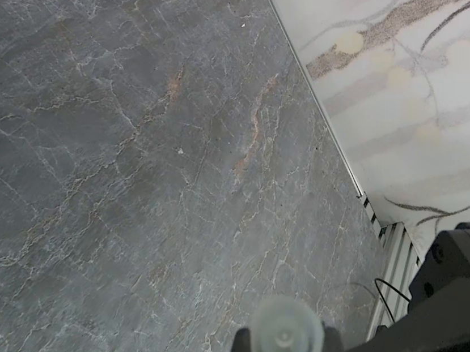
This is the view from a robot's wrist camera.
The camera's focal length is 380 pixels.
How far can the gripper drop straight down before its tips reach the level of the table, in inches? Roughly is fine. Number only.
7
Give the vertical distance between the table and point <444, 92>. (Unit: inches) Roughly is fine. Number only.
6
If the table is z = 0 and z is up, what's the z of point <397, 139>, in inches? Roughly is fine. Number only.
2
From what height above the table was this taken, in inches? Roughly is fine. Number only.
10
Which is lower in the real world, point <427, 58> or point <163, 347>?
point <163, 347>
